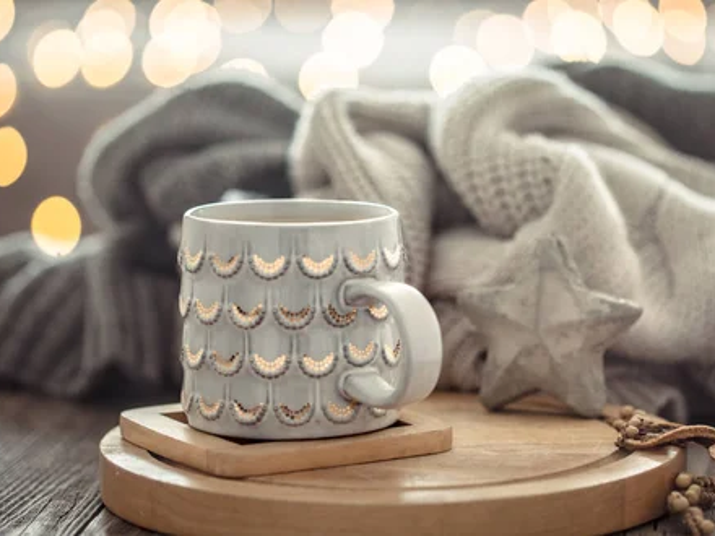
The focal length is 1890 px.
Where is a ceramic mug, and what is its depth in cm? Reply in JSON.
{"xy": [299, 320], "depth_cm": 73.4}
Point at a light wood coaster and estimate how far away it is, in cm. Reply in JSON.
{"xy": [278, 453], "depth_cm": 72.4}
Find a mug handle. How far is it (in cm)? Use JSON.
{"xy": [410, 341], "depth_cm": 70.8}
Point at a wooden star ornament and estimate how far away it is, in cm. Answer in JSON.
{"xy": [545, 328], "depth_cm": 81.2}
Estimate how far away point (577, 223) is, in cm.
84.7
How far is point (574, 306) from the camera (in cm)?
80.8
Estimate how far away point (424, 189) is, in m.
0.904
